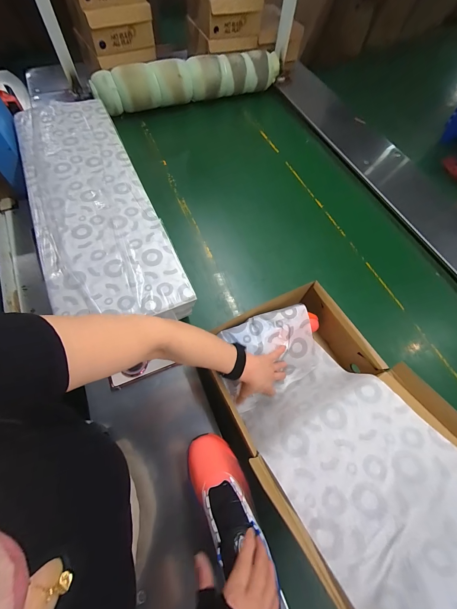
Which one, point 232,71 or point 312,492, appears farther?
point 232,71

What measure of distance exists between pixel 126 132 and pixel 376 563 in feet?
4.548

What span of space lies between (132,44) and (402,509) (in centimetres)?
159.1

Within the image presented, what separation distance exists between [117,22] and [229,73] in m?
0.445

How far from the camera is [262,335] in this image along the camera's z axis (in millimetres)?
577

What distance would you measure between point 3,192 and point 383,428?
4.117ft

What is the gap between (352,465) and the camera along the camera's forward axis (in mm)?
435

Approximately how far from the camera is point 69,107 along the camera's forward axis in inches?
35.13

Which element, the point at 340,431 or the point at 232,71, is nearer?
the point at 340,431

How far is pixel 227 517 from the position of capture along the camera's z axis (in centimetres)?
41.6

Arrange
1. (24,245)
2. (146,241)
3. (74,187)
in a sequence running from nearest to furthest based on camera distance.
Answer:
(146,241) < (74,187) < (24,245)

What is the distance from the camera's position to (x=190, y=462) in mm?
472

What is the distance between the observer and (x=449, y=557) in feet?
1.110

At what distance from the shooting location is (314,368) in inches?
24.72

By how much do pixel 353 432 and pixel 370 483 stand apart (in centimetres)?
7.5

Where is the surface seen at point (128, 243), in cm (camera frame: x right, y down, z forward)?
(-24.4, -14.9, 64.5)

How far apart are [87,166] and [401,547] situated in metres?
1.063

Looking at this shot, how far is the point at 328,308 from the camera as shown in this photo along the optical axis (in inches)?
24.02

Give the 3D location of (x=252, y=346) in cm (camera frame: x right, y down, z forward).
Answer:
(5.2, 9.0, 56.5)

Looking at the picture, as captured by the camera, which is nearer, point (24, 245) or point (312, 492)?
point (312, 492)

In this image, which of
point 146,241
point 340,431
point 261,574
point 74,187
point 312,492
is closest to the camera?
point 261,574

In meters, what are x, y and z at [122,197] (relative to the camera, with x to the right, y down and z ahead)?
(-0.293, -0.297, 0.729)

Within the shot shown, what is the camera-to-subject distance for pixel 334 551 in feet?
1.204
